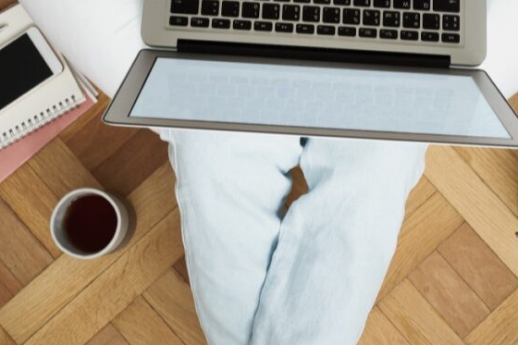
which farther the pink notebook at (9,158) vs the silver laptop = pink notebook
